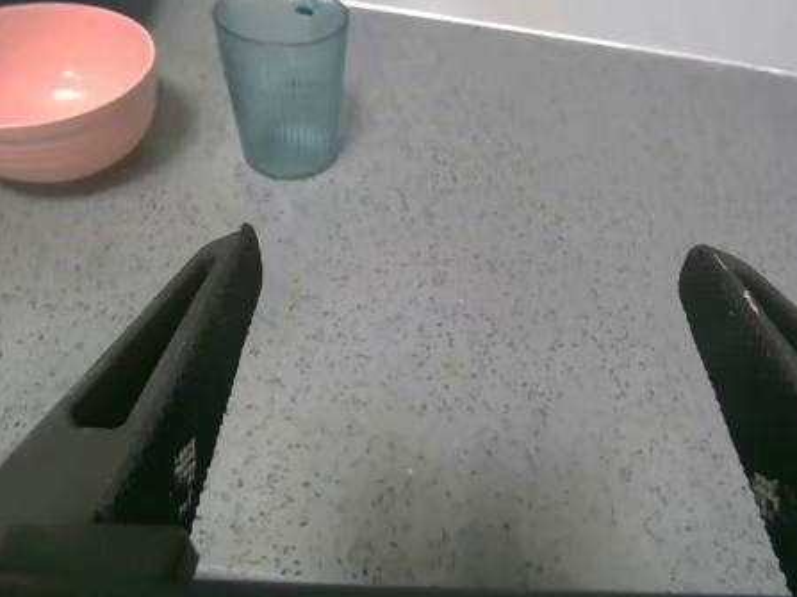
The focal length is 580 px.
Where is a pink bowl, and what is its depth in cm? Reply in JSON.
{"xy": [22, 88], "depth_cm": 40.9}
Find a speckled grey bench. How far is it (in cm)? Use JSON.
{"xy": [571, 314], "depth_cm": 36.9}
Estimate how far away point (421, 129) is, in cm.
48.0
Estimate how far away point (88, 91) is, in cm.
42.5
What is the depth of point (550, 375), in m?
0.337
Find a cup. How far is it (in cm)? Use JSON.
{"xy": [280, 79], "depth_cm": 35.5}
